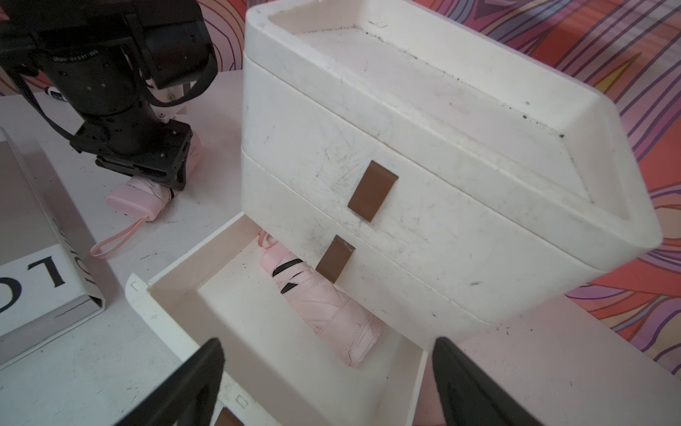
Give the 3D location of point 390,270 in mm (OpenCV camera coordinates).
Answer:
(42, 45, 203)

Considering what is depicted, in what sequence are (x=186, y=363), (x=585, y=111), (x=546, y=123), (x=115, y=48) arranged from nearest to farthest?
(x=186, y=363)
(x=115, y=48)
(x=585, y=111)
(x=546, y=123)

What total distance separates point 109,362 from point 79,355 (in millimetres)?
26

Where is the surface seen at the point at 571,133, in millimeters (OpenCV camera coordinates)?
(220, -70, 240)

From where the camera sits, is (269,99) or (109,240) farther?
(109,240)

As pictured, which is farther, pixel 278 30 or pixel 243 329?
pixel 243 329

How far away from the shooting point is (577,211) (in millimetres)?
124

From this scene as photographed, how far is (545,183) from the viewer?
13.0 centimetres

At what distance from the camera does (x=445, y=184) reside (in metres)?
0.146

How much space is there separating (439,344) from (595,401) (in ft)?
1.538

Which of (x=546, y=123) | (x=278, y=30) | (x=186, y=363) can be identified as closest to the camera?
(x=186, y=363)

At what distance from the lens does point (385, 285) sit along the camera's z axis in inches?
8.52

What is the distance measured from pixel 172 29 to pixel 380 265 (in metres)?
0.261

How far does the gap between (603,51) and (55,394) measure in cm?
75.6

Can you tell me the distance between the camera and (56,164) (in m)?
0.316

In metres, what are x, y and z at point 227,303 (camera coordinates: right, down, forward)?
(-0.134, 0.100, 0.280)

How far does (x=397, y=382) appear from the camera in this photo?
0.828 ft

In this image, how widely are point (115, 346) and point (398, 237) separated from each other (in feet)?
0.928

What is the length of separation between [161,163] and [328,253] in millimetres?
222

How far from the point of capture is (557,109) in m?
0.252

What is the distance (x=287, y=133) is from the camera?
0.185 metres

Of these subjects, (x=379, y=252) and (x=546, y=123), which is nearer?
(x=379, y=252)

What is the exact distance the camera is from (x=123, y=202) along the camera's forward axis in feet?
0.950
